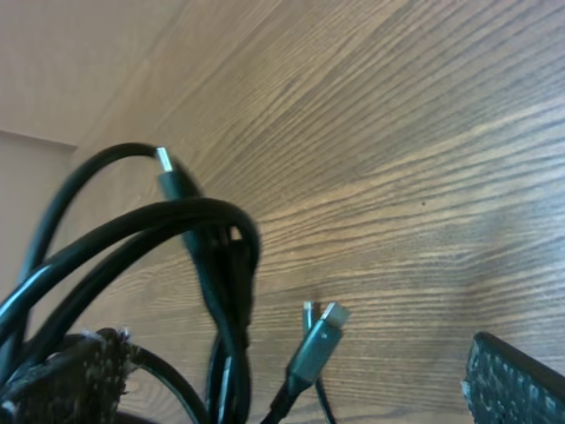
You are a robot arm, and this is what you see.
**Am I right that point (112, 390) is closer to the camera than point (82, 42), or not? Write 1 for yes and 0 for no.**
1

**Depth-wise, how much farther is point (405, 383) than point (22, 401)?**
Approx. 18.1 centimetres.

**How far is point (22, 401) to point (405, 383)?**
Approx. 23.3 centimetres.

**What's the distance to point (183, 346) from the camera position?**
Approx. 47.0 centimetres.

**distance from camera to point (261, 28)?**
Approx. 41.3 centimetres.

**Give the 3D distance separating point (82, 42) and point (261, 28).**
Approx. 39.9 centimetres.

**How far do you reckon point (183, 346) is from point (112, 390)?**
Approx. 41.0 centimetres.

